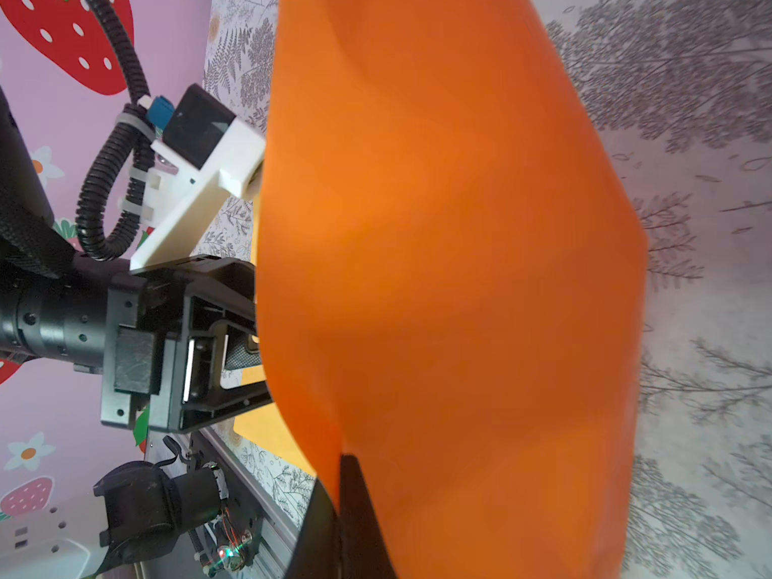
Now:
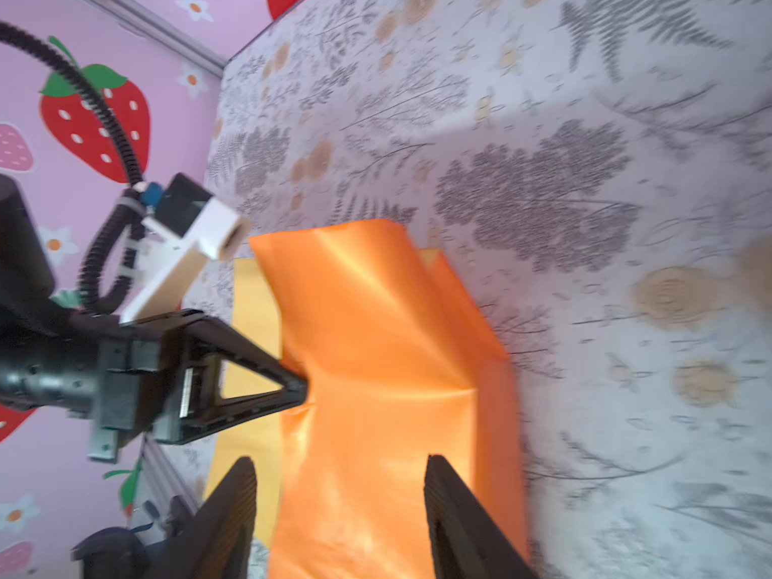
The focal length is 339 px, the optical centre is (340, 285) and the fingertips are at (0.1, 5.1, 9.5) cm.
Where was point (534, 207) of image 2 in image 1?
[674, 68]
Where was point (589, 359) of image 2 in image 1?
[745, 252]
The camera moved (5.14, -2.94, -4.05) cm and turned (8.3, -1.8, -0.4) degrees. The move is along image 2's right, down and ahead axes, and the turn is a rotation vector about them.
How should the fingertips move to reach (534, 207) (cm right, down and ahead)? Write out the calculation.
Match in image 1: (674, 68)
Lens distortion: small
Without the rotation = (674, 68) rotated by (-8.3, 1.8, 0.4) degrees = (670, 129)
Shift in x = 670 - 534 = 136 px
Pixels from centre = 670 - 340 = 330 px
Depth = (focal length × move right - pixels from centre × move ahead) / shift = (339 × 5.14 - 330 × (-4.05)) / 136 = (1742.46 - (-1336.5)) / 136 = 3078.96 / 136 = 22.6 cm
Right of the camera ≈ 12.9 cm
Down from the camera ≈ -4.9 cm
From the fingertips = (right, down, depth) - fingertips = (12.9, -4.9, 22.6) - (0.1, 5.1, 9.5) = (12.8, -10.0, 13.1) cm
Between the fingers? no
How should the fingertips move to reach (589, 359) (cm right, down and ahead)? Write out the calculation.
Match in image 1: (745, 252)
Lens distortion: small
Without the rotation = (745, 252) rotated by (-8.3, 1.8, 0.4) degrees = (771, 304)
Shift in x = 771 - 589 = 182 px
Pixels from centre = 771 - 340 = 431 px
Depth = (focal length × move right - pixels from centre × move ahead) / shift = (339 × 5.14 - 431 × (-4.05)) / 182 = (1742.46 - (-1745.55)) / 182 = 3488.01 / 182 = 19.2 cm
Right of the camera ≈ 14.1 cm
Down from the camera ≈ 3.9 cm
From the fingertips = (right, down, depth) - fingertips = (14.1, 3.9, 19.2) - (0.1, 5.1, 9.5) = (14.0, -1.2, 9.7) cm
Between the fingers? no
